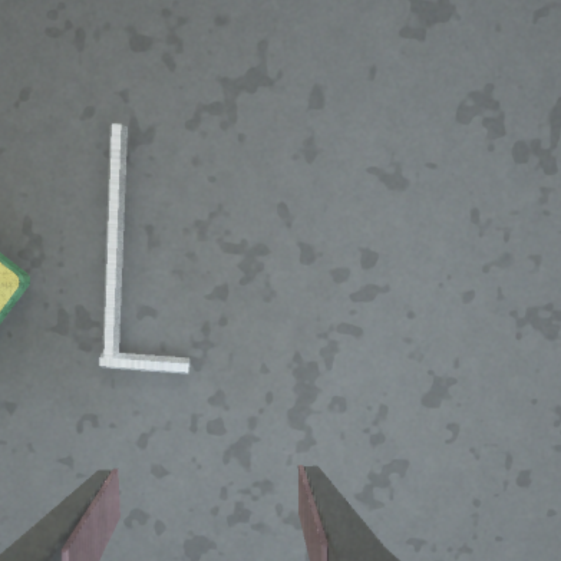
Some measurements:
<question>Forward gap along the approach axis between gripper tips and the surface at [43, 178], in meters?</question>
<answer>About 0.024 meters.</answer>
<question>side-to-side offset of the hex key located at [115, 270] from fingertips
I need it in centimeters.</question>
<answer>Left: 3.1 centimeters.</answer>
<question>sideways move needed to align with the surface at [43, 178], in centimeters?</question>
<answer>Left: 5.4 centimeters.</answer>
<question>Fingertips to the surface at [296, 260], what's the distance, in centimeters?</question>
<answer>About 7.4 centimeters.</answer>
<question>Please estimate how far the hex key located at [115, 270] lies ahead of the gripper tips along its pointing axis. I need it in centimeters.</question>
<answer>About 2.1 centimeters.</answer>
